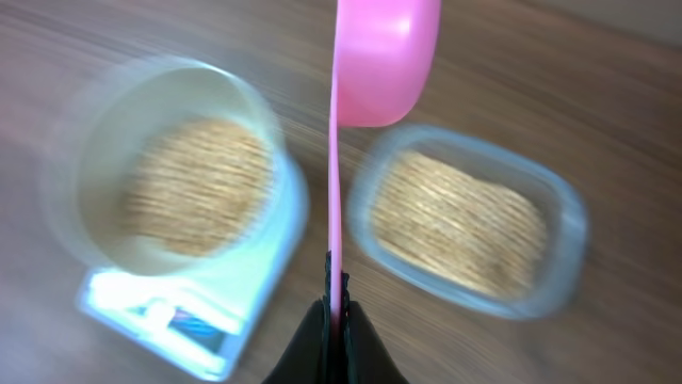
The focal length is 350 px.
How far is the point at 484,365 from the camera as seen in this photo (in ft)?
0.977

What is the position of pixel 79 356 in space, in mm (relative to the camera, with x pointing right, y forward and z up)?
(-247, 328, -158)

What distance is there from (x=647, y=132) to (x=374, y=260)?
29.2cm

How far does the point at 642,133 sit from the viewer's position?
0.331 m

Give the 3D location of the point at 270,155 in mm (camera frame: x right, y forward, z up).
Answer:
(-58, 298, 31)

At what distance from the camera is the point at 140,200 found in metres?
0.303

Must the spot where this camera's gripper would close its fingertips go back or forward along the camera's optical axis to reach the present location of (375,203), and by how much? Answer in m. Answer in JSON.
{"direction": "forward", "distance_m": 0.186}

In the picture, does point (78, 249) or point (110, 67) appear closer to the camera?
point (78, 249)

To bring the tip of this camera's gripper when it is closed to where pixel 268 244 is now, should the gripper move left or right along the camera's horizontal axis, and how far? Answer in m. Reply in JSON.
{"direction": "left", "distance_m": 0.061}

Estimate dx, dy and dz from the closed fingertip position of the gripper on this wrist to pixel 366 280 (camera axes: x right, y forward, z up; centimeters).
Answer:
(2.7, 22.7, -4.7)

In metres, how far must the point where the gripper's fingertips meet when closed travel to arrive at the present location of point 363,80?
0.071

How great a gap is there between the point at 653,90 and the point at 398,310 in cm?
33.4

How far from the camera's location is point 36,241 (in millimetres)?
358

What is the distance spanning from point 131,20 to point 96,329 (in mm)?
349

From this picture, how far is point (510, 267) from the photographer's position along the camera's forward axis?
0.922ft

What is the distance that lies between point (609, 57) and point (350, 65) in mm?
383

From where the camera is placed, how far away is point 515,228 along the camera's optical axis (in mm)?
293

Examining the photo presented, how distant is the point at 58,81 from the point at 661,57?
2.154ft

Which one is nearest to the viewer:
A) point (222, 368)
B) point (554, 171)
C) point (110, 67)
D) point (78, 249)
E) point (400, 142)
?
point (400, 142)

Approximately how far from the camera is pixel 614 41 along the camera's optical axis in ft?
1.162

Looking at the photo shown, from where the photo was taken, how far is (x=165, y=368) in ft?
1.046

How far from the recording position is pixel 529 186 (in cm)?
27.8

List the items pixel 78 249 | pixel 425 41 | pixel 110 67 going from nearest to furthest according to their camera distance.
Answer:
pixel 425 41 → pixel 78 249 → pixel 110 67

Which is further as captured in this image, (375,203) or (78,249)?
(78,249)

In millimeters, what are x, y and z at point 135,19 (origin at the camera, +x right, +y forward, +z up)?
(-243, 412, 207)

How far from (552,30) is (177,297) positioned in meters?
0.462
